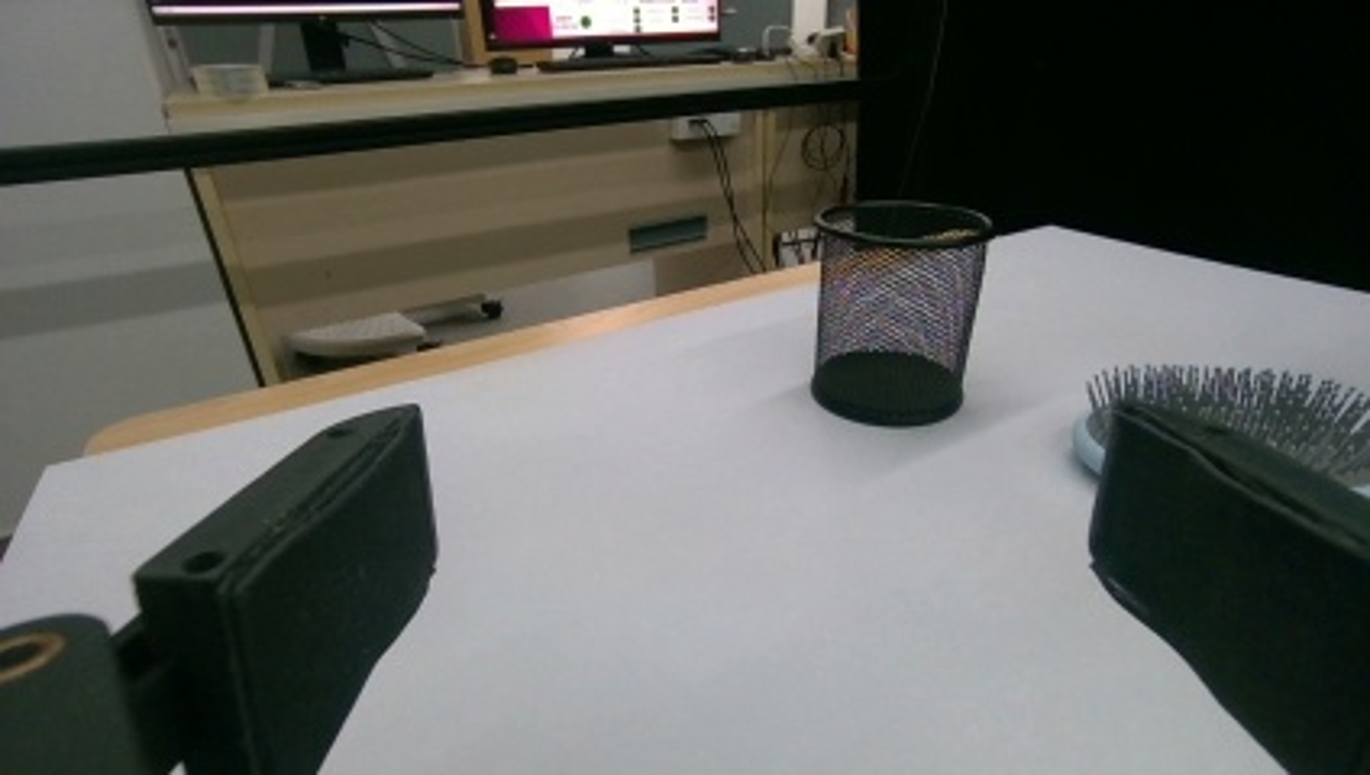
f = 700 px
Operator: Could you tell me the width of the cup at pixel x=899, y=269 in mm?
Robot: 76
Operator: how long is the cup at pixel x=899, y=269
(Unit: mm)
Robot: 126
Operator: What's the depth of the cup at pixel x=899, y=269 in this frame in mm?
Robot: 327
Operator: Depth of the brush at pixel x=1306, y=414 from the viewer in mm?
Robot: 304
